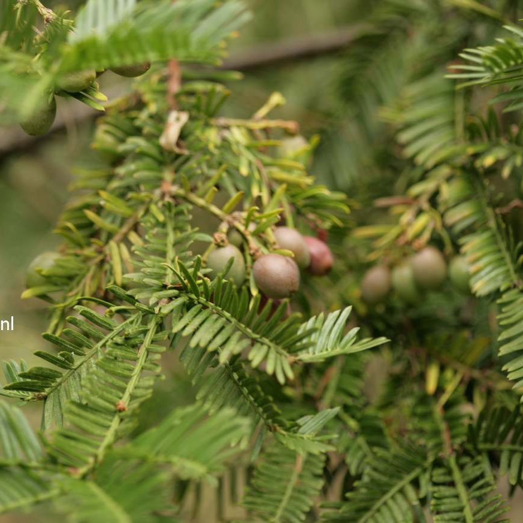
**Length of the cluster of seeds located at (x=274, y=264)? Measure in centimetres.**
It's about 4.9 cm long.

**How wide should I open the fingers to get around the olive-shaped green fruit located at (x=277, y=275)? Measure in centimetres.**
1.6 cm or so.

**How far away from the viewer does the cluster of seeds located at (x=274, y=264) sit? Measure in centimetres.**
27.1 cm, roughly.

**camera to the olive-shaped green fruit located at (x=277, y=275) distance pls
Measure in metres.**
Maybe 0.270 m.

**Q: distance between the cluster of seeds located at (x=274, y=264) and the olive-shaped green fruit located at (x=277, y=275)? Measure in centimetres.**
Estimated: 0.4 cm.

